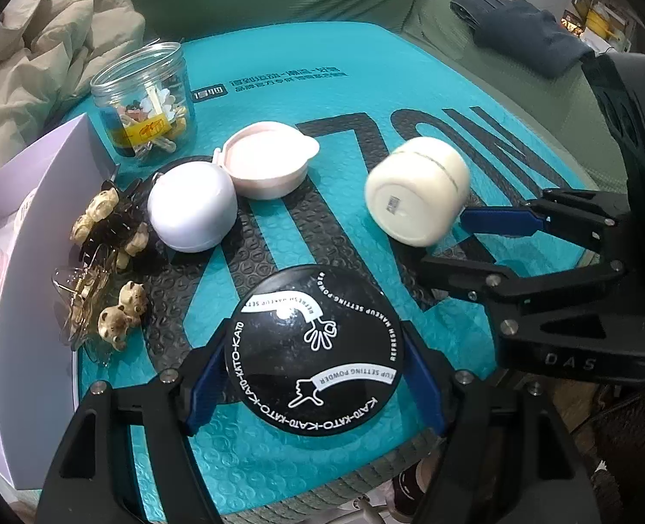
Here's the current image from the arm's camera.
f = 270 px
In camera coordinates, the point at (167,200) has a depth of 4.6 inches.
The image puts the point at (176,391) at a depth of 2.7 inches.
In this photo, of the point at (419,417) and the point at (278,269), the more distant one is the point at (278,269).
